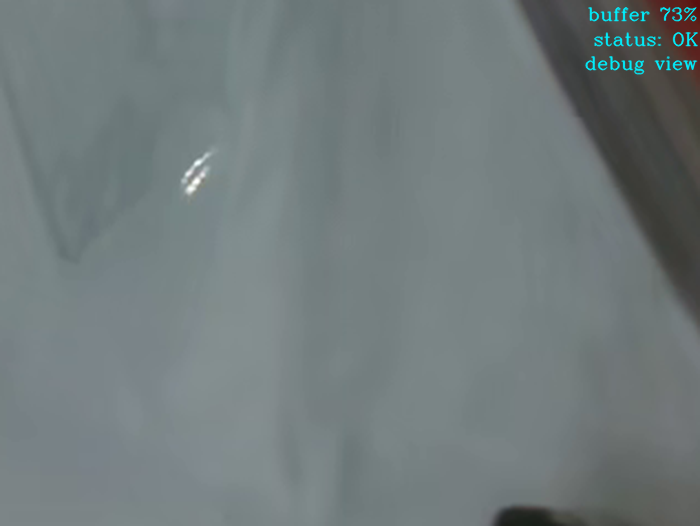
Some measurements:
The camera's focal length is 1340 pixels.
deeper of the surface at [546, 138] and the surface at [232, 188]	The surface at [232, 188]
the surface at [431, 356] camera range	17.3 cm
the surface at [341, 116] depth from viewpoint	18.7 cm
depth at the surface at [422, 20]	18.0 cm
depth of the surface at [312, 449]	18.4 cm
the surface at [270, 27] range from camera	19.5 cm
